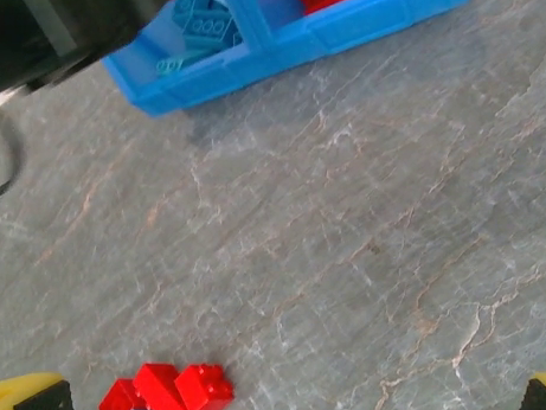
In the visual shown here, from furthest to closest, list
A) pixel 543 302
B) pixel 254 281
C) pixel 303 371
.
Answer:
1. pixel 254 281
2. pixel 303 371
3. pixel 543 302

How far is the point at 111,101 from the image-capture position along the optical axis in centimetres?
57.0

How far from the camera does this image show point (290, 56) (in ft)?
1.261

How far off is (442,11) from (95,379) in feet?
1.411

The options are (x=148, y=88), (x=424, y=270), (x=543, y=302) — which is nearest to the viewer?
(x=543, y=302)

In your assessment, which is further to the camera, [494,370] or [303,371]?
[303,371]

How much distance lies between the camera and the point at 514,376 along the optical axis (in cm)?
25.4

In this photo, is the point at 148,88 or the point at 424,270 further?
the point at 148,88

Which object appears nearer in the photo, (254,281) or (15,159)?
(254,281)

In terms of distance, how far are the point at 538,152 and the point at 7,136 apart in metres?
0.683

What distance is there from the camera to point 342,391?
0.304 meters

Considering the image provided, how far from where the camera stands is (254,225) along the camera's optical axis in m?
0.390

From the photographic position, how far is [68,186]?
560mm

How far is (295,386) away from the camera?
12.74 inches

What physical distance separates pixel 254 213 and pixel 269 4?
0.169 m

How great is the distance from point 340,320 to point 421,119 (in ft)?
0.521

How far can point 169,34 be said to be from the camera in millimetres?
499

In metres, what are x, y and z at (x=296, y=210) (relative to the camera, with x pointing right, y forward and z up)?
(0.019, 0.373, -0.004)

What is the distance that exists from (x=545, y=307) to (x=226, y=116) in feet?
1.034

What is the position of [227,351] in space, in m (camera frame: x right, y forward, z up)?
(-0.035, 0.364, -0.116)

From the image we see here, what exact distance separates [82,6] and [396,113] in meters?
0.246

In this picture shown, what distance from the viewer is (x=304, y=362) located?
32.6 centimetres

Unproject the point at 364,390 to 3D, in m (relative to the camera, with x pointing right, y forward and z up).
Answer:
(0.060, 0.297, -0.122)
